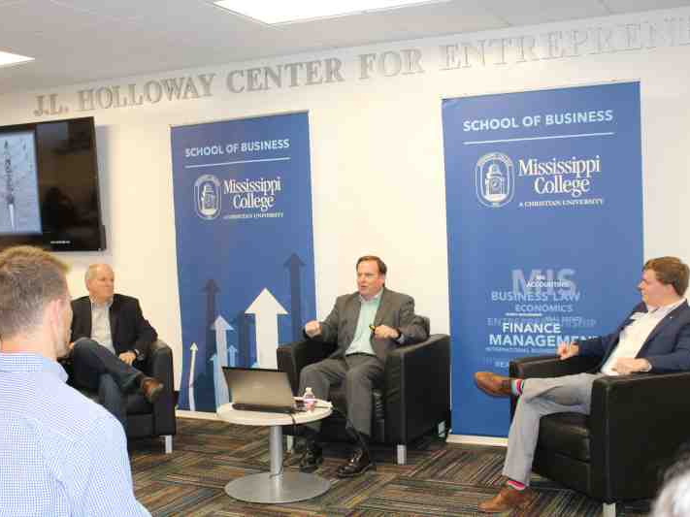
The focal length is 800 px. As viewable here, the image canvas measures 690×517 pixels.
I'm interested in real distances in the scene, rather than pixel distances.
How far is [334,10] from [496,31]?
1157 millimetres

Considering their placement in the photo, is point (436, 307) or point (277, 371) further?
point (436, 307)

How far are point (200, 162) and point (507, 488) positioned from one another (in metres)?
3.52

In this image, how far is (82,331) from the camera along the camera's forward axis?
5629 mm

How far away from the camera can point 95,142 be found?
21.3 ft

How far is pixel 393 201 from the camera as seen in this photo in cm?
572

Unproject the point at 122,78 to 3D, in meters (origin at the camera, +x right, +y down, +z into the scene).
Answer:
(-1.84, -1.50, 6.68)

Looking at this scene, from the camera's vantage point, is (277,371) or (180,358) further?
(180,358)

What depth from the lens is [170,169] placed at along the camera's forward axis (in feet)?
21.5

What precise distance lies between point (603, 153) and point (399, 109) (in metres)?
1.45

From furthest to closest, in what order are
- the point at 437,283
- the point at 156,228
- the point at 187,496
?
the point at 156,228 > the point at 437,283 > the point at 187,496

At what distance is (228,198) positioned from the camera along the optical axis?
20.5 feet

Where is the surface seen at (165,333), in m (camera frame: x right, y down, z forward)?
(-1.49, 0.62, 6.70)

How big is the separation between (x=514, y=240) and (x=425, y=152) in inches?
35.0

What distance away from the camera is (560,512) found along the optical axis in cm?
409

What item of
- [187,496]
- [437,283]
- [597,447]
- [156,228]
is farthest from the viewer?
[156,228]

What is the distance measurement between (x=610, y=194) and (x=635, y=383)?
1.54m

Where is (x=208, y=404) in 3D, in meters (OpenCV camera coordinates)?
(-1.09, 1.17, 6.41)

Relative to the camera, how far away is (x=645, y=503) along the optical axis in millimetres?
4140

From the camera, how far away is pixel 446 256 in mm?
5556

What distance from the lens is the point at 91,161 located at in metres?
6.52

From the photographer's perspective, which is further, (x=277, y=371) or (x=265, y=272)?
(x=265, y=272)

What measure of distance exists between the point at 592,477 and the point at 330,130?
3129mm
